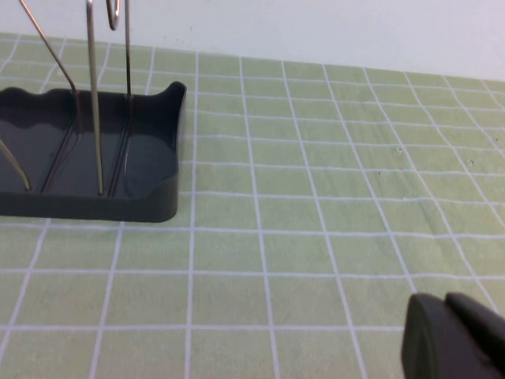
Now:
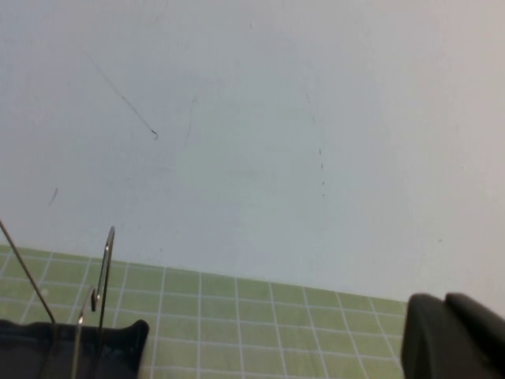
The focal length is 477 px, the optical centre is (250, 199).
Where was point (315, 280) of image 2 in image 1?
[377, 58]
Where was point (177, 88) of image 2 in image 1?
out of view
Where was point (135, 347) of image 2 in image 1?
[172, 116]
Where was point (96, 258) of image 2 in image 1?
[116, 43]
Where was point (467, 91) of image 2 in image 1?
out of view
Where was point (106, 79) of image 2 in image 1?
out of view
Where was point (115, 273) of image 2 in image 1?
[141, 56]
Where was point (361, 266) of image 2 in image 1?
[435, 33]
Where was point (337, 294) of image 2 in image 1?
[404, 74]
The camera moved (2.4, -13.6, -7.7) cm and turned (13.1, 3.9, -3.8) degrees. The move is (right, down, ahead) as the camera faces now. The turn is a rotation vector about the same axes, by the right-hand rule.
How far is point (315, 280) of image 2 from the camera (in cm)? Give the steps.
Match in image 1: (377, 58)
Lens distortion: small
Without the rotation = (377, 58) rotated by (-13.1, -3.9, 3.8) degrees = (344, 179)
Parallax in y = 179 − 280 = -101 px
Pixels from centre = 179 − 199 = -20 px
Depth = (focal length × move down − pixels from centre × move ahead) / parallax = (477 × (-13.6) − (-20) × (-7.7)) / (-101) = (-6487.2 − 154) / (-101) = -6641.2 / (-101) = 65.8 cm
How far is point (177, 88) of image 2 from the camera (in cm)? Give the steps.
Match in image 1: out of view, so can't triangulate
Depth ≈ 53.5 cm
